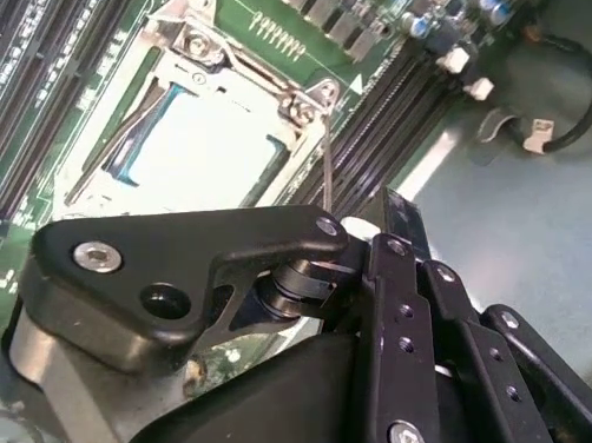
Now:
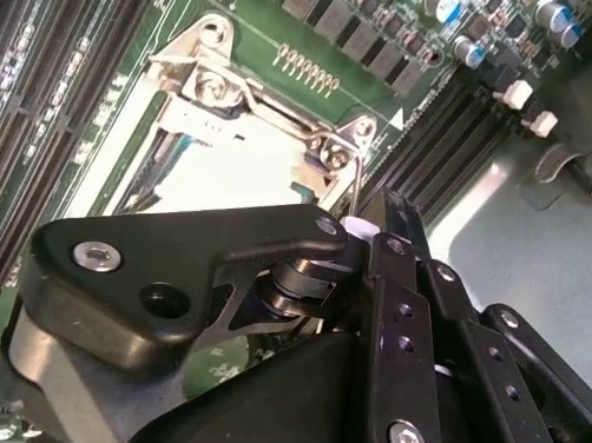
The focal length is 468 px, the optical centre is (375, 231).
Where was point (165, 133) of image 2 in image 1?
[159, 83]
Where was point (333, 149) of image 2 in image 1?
[301, 106]
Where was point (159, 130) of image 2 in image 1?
[154, 78]
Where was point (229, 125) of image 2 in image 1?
[212, 78]
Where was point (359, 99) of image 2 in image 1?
[322, 64]
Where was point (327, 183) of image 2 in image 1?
[297, 137]
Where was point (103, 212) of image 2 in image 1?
[100, 158]
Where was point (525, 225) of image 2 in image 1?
[471, 180]
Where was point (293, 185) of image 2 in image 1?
[267, 137]
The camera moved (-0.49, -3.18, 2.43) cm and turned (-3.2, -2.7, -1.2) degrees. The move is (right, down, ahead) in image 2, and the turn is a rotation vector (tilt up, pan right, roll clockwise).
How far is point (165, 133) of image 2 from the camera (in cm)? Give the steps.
Match in image 1: (159, 83)
Lens distortion: small
Corrected for the turn = (159, 83) rotated by (3.2, 2.7, 1.2) degrees = (185, 53)
Disparity in y = 53 - 133 = -80 px
Pixels from centre = 53 - 231 = -178 px
Depth = (focal length * move down - pixels from centre * move ahead) / disparity = (468 * (-3.18) - (-178) * 2.43) / (-80) = (-1488.24 - (-432.54)) / (-80) = -1055.7 / (-80) = 13.2 cm
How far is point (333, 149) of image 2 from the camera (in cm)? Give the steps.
Match in image 1: (301, 106)
Lens distortion: small
Corrected for the turn = (301, 106) rotated by (3.2, 2.7, 1.2) degrees = (325, 77)
Disparity in y = 77 - 149 = -72 px
Pixels from centre = 77 - 231 = -154 px
Depth = (focal length * move down - pixels from centre * move ahead) / disparity = (468 * (-3.18) - (-154) * 2.43) / (-72) = (-1488.24 - (-374.22)) / (-72) = -1114.02 / (-72) = 15.5 cm
